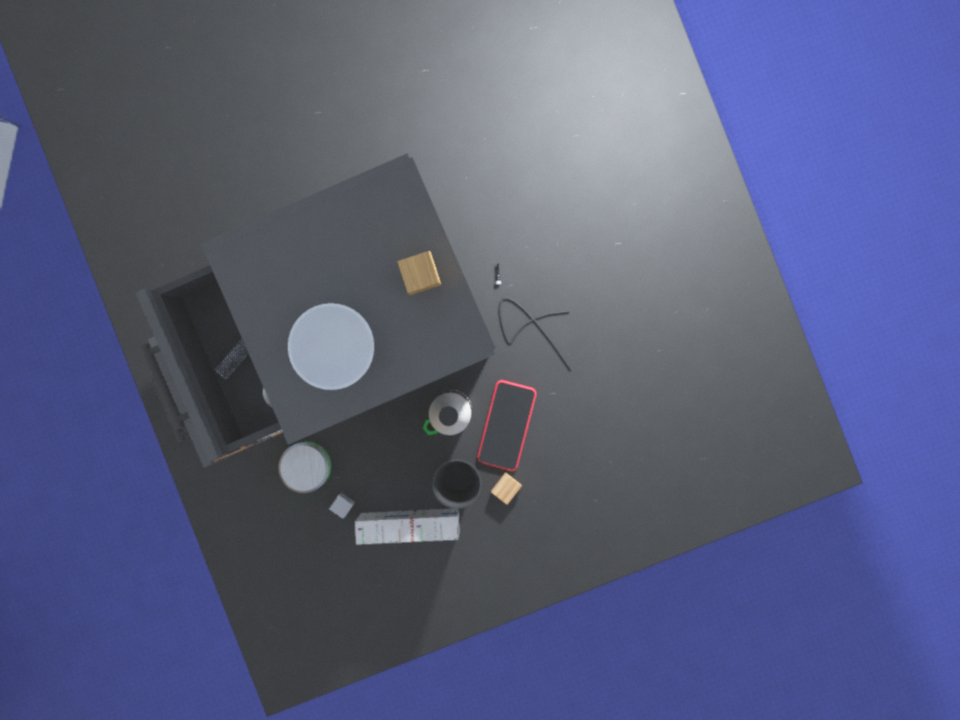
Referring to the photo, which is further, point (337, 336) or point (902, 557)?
point (902, 557)

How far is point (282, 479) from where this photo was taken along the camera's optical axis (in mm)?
1628

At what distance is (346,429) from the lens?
1.66m

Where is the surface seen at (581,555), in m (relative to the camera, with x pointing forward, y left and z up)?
(1.662, -0.176, -0.339)

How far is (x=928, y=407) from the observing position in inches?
99.69

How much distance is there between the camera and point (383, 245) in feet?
3.49

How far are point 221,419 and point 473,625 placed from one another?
2.384ft

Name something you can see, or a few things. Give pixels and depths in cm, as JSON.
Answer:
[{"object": "phone", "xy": [506, 425], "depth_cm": 165.3}]

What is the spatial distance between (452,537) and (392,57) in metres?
0.83

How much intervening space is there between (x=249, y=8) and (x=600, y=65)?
615mm

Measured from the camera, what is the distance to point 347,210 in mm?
1064

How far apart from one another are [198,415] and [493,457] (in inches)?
26.60

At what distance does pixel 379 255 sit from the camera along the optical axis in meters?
1.06

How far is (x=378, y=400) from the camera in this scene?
1065 millimetres

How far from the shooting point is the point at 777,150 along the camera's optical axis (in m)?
2.53

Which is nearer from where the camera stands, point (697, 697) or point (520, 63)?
point (520, 63)

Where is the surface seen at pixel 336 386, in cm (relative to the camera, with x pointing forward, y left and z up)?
(103.5, 15.5, -2.9)

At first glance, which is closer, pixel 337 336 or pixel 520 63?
pixel 337 336
